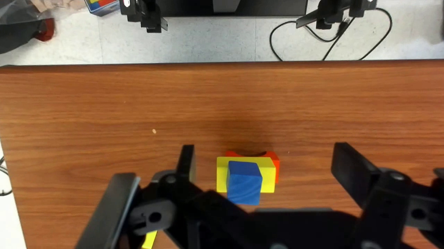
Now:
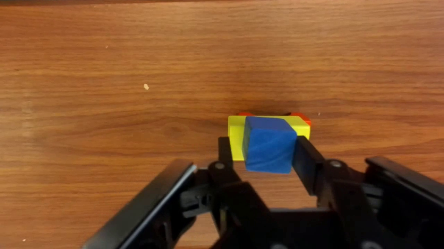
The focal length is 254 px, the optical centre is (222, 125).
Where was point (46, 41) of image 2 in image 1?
[78, 97]
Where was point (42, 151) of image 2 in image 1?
[70, 180]
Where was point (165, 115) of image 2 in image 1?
[169, 153]
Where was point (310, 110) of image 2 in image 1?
[281, 149]
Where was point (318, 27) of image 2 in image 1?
[285, 89]
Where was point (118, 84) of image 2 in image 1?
[132, 129]
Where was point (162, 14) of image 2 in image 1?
[168, 79]
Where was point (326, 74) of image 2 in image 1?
[293, 123]
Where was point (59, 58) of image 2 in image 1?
[87, 110]
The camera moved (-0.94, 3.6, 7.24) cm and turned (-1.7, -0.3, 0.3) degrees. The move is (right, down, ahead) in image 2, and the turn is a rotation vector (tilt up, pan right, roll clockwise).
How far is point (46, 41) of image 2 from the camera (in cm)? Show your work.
In image 1: (78, 97)
Lens distortion: small
Corrected for the turn = (78, 97) rotated by (1.7, 0.3, -0.3) degrees = (79, 90)
Parallax in y = 90 - 41 = 49 px
Pixels from centre = 90 - 125 = -35 px
Depth = (focal length * move down - pixels from centre * move ahead) / parallax = (254 * 3.6 - (-35) * 7.24) / 49 = (914.4 - (-253.4)) / 49 = 1167.8 / 49 = 23.8 cm
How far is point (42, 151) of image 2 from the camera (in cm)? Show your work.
In image 1: (70, 180)
Lens distortion: small
Corrected for the turn = (70, 180) rotated by (1.7, 0.3, -0.3) degrees = (73, 173)
Parallax in x = 73 - 42 = 31 px
Pixels from centre = 73 - 222 = -149 px
Depth = (focal length * move right - pixels from centre * move ahead) / parallax = (254 * (-0.94) - (-149) * 7.24) / 31 = (-238.76 - (-1078.76)) / 31 = 840 / 31 = 27.1 cm
